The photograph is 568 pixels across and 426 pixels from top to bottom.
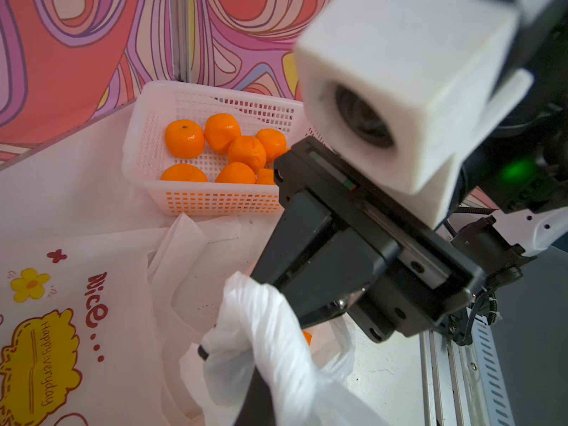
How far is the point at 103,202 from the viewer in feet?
1.24

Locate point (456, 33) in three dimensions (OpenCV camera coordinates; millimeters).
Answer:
(30, -30, 43)

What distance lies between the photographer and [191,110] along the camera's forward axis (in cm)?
48.4

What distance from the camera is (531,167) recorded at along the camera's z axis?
160 mm

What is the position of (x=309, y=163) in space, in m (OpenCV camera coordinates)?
(0.013, -0.024, 0.122)

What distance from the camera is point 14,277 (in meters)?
0.27

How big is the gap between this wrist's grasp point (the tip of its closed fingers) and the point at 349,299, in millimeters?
47

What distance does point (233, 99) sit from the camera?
49.2 cm

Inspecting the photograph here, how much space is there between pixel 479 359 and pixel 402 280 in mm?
412

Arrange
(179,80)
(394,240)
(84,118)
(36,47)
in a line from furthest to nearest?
1. (179,80)
2. (84,118)
3. (36,47)
4. (394,240)

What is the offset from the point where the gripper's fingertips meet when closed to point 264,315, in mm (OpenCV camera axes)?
(-3, -17, -16)

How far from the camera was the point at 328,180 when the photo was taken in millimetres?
116

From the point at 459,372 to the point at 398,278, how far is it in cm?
37.6

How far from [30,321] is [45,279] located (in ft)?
0.15

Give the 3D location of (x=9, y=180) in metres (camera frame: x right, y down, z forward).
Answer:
(-0.430, -0.048, 0.356)

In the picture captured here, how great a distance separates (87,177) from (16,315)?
8.75 inches

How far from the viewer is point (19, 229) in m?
0.32

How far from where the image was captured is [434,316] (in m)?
0.11

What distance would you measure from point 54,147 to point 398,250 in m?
0.57

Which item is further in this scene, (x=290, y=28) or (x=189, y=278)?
(x=290, y=28)

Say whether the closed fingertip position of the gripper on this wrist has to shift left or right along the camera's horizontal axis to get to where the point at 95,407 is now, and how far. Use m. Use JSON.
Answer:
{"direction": "left", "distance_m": 0.184}

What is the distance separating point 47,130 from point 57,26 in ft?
0.56

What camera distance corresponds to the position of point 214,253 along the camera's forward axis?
0.37m

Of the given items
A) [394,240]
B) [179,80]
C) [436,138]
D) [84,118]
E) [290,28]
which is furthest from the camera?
[179,80]

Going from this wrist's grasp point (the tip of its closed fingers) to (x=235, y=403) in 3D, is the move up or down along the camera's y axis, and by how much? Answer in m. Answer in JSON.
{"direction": "down", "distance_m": 0.026}

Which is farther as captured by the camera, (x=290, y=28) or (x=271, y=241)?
(x=290, y=28)
